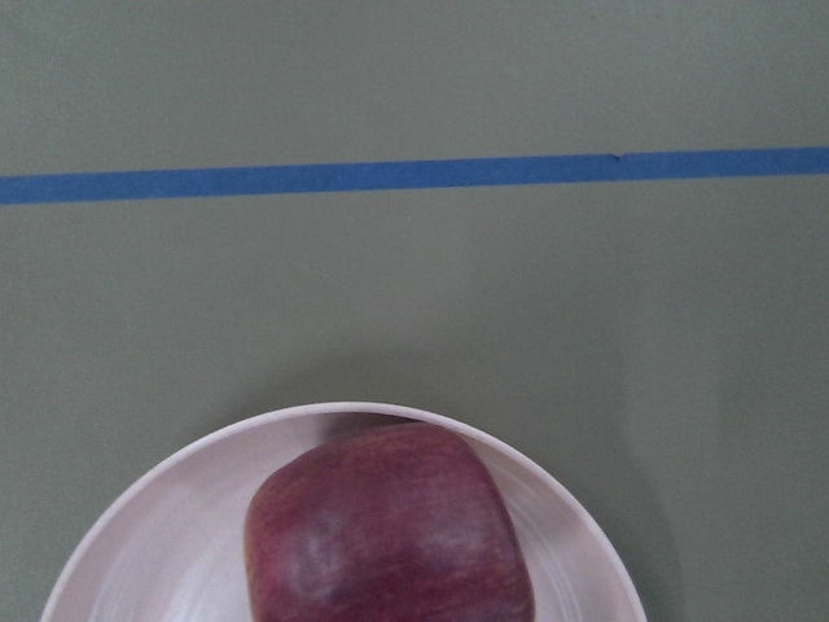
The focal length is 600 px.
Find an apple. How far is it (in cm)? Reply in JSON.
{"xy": [384, 525], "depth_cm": 15.1}
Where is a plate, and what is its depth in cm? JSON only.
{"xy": [159, 557], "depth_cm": 20.5}
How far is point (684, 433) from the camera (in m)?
0.22
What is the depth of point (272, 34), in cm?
21.9
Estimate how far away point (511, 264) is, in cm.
22.2
